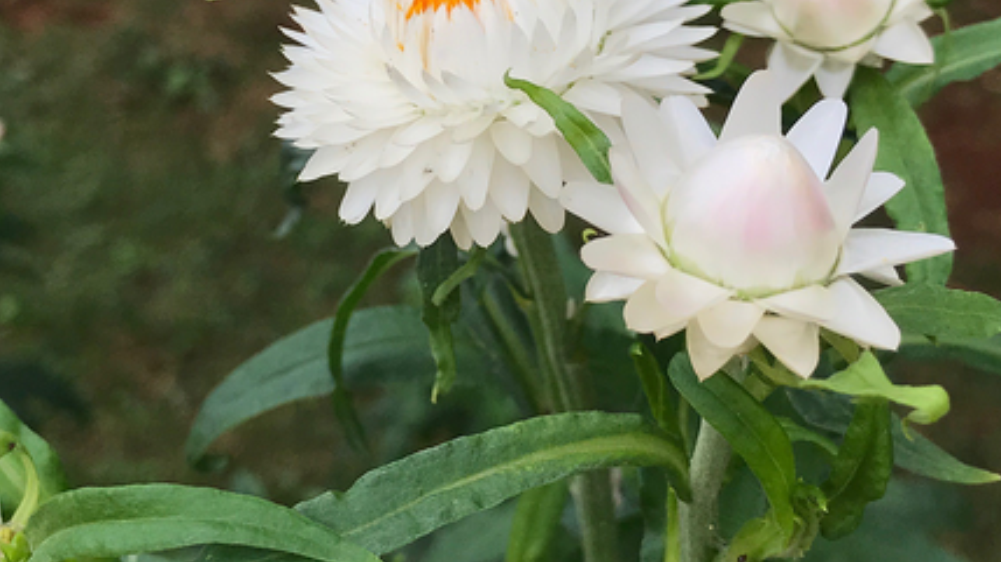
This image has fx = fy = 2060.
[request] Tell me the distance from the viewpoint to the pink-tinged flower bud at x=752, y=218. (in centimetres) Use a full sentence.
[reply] The pink-tinged flower bud at x=752, y=218 appears at a camera distance of 25.0 centimetres.
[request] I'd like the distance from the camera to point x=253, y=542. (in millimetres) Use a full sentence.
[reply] Seen from the camera, point x=253, y=542 lies at a depth of 270 millimetres.
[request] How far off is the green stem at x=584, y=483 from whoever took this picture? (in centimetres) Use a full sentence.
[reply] Relative to the camera, the green stem at x=584, y=483 sits at a depth of 34.3 centimetres.
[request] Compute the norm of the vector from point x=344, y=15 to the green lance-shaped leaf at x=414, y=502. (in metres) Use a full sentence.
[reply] Between point x=344, y=15 and the green lance-shaped leaf at x=414, y=502, the distance is 0.072 metres.
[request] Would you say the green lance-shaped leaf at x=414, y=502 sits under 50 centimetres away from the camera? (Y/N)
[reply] Y
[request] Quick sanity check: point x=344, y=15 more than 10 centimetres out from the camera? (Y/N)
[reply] Y
